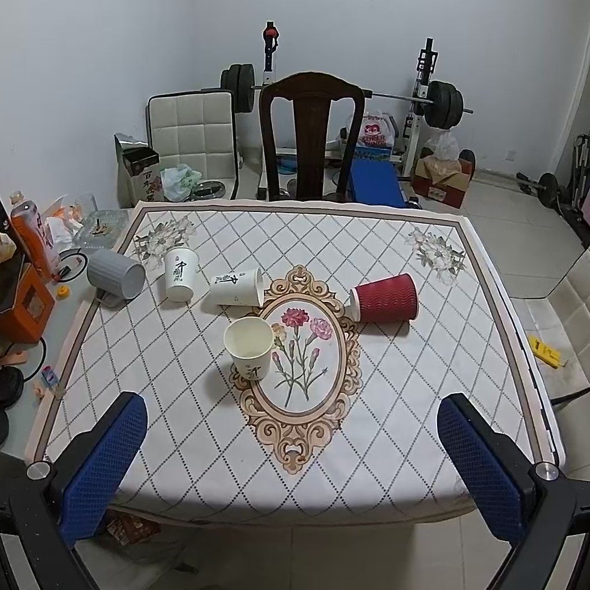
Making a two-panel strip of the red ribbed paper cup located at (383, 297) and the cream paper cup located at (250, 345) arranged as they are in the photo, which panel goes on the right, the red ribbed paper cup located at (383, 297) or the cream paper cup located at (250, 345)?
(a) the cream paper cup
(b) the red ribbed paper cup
b
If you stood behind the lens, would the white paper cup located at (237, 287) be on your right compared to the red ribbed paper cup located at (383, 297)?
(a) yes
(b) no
b
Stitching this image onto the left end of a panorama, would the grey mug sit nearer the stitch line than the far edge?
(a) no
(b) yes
a
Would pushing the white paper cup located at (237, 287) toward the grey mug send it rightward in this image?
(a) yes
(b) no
b
